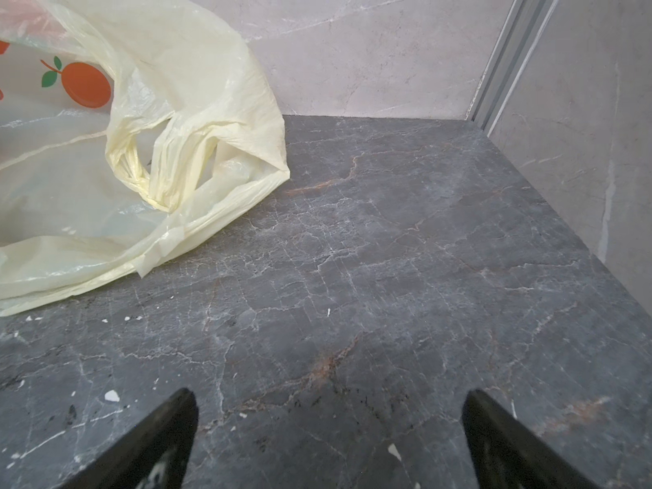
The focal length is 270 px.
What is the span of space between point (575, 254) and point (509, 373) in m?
0.154

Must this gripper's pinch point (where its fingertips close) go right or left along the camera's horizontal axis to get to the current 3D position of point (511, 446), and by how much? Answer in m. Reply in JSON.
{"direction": "right", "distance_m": 0.046}

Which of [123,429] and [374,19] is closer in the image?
[123,429]

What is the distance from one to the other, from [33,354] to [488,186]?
416 millimetres

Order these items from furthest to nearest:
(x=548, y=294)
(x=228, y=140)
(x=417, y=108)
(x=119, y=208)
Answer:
(x=417, y=108), (x=119, y=208), (x=548, y=294), (x=228, y=140)

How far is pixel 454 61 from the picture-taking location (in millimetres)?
406

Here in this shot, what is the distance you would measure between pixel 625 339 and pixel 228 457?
11.21 inches

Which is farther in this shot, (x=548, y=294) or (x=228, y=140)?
(x=548, y=294)

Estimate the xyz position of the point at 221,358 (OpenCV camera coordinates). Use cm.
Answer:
(-6.6, 6.8, 17.6)

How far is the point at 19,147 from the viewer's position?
1.001 ft

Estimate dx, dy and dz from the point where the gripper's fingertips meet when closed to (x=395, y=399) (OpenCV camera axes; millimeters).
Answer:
(42, 38, 72)

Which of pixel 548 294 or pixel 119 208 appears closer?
pixel 548 294

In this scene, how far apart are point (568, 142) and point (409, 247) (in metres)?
0.271

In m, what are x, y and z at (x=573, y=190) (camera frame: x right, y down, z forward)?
(0.305, -0.063, 0.330)

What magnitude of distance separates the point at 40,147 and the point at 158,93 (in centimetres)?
20.3

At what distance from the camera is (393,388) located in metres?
0.170

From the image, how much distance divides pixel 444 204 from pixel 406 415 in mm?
203

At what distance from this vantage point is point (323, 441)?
5.95 inches

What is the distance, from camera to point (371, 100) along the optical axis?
43.0cm

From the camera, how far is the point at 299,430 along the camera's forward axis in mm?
154

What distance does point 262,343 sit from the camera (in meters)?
0.184

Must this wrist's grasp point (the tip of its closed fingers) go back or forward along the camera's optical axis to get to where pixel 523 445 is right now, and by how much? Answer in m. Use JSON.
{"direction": "back", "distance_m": 0.029}

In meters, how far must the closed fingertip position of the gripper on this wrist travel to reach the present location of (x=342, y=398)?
0.080

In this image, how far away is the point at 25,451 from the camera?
0.465ft

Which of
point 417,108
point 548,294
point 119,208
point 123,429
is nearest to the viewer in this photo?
point 123,429

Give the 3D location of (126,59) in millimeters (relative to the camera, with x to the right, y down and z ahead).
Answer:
(-151, -132, 213)

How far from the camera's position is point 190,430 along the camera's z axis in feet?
0.295
